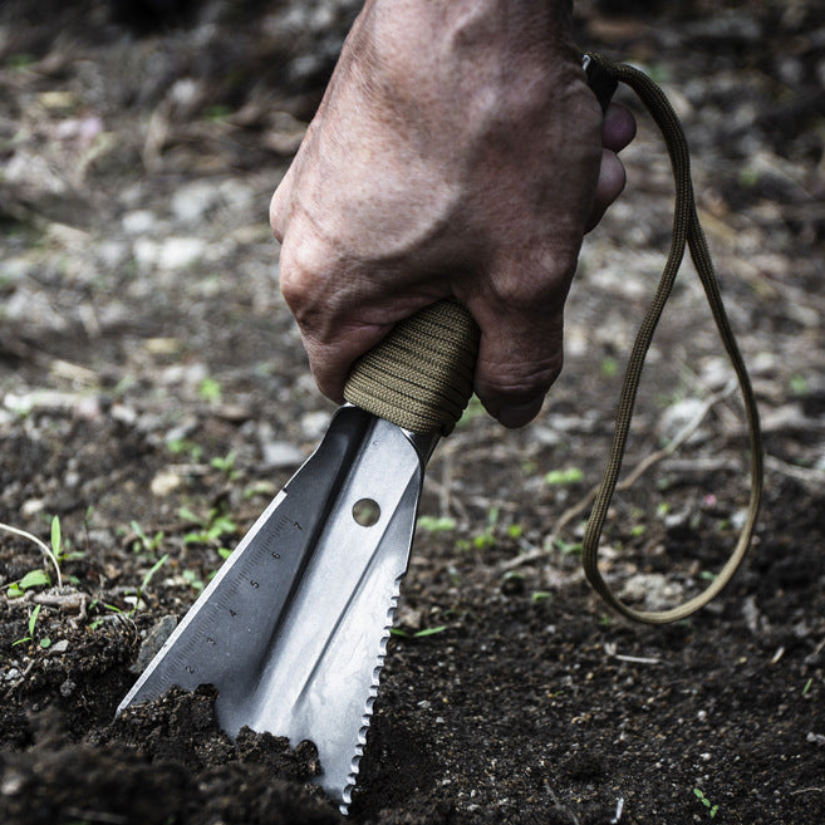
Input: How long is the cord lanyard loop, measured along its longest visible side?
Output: The span of the cord lanyard loop along its longest direction is 16.4 cm.
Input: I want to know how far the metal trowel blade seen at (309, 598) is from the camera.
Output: The camera sees the metal trowel blade seen at (309, 598) at a depth of 39.4 cm.
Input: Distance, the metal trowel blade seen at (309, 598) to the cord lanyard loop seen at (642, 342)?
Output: The cord lanyard loop seen at (642, 342) lies at a distance from the metal trowel blade seen at (309, 598) of about 12.8 cm.
